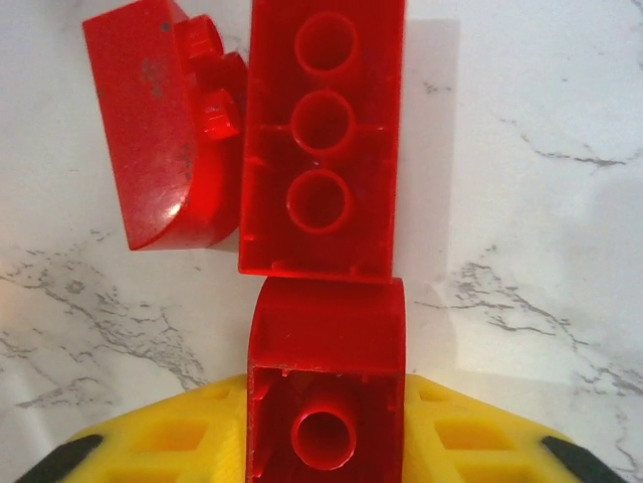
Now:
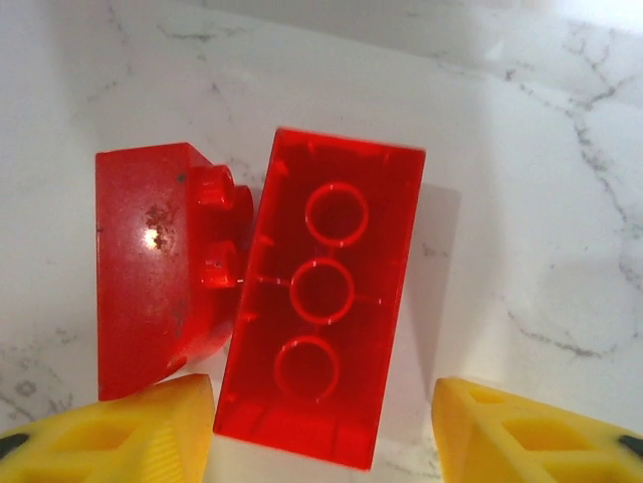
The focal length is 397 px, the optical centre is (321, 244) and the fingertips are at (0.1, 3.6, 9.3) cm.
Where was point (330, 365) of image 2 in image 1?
[340, 193]
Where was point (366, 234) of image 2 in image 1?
[358, 58]
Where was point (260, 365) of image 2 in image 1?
[274, 206]
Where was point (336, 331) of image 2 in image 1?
[341, 163]
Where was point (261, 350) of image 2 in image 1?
[272, 197]
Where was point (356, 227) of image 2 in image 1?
[347, 55]
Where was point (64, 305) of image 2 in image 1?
[93, 208]
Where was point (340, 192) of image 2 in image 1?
[326, 22]
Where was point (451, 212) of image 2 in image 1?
[450, 44]
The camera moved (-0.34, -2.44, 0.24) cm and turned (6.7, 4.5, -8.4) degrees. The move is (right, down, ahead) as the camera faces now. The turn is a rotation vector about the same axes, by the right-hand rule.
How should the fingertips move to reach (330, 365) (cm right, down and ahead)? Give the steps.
Match in image 1: (340, 193)
Lens distortion: small
With the camera's turn undone = (340, 193) rotated by (-6.7, -4.5, 8.4) degrees = (313, 241)
Disparity in y = 241 - 365 = -124 px
Pixels from centre = 241 - 244 = -3 px
Depth = (focal length × move down - pixels from centre × move ahead) / disparity = (397 × (-2.44) - (-3) × 0.24) / (-124) = (-968.68 - (-0.72)) / (-124) = -967.96 / (-124) = 7.8 cm
Right of the camera = (x - centre x) × depth / focal length = (330 - 321) × 7.8 / 397 = 0.2 cm
Down from the camera = (y - centre y) × depth / focal length = (365 - 244) × 7.8 / 397 = 2.4 cm
Offset = (right, down, depth) - fingertips = (0.2, 2.4, 7.8) - (0.1, 3.6, 9.3) = (0.1, -1.2, -1.5) cm
Between the fingers? maybe
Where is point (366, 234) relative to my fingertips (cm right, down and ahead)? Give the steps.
Match in image 1: (358, 58)
Lens distortion: small
With the camera's turn undone = (358, 58) rotated by (-6.7, -4.5, 8.4) degrees = (348, 117)
Disparity in y = 117 - 234 = -117 px
Pixels from centre = 117 - 244 = -127 px
Depth = (focal length × move down - pixels from centre × move ahead) / disparity = (397 × (-2.44) - (-127) × 0.24) / (-117) = (-968.68 - (-30.48)) / (-117) = -938.2 / (-117) = 8.0 cm
Right of the camera = (x - centre x) × depth / focal length = (366 - 321) × 8.0 / 397 = 0.9 cm
Down from the camera = (y - centre y) × depth / focal length = (234 - 244) × 8.0 / 397 = -0.2 cm
Offset = (right, down, depth) - fingertips = (0.9, -0.2, 8.0) - (0.1, 3.6, 9.3) = (0.8, -3.8, -1.3) cm
Between the fingers? no
